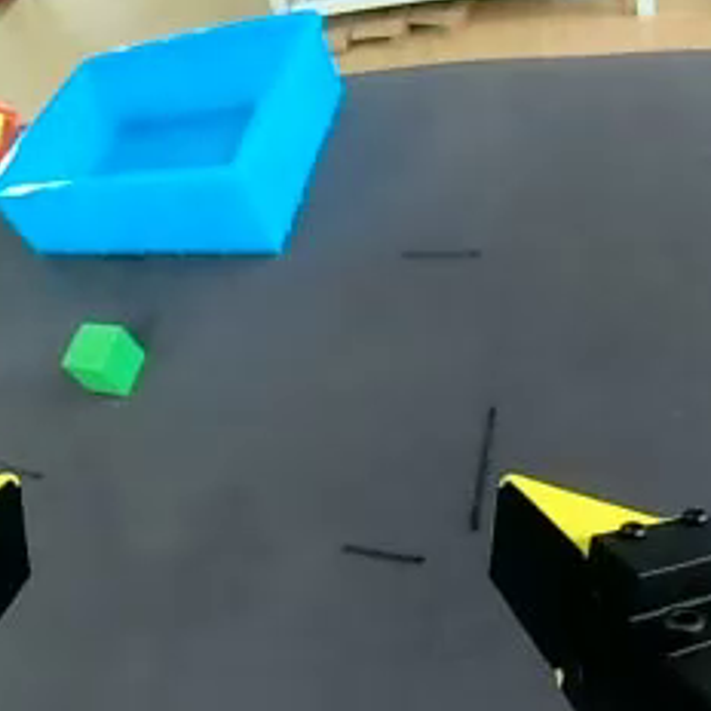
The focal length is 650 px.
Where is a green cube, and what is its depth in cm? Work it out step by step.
Location: (105, 353)
Edges: (64, 345), (143, 371)
Size in the image = sqrt((143 - 64)**2 + (371 - 345)**2) = 83 px
Actual size ~ 4.9 cm
Depth = focal length * actual size / size in the image = 650 * 4.9 / 83 = 38.4 cm
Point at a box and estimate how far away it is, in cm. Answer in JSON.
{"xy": [176, 139], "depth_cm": 51.9}
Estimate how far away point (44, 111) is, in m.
0.483
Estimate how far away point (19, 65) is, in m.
2.917
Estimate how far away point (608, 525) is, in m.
0.082
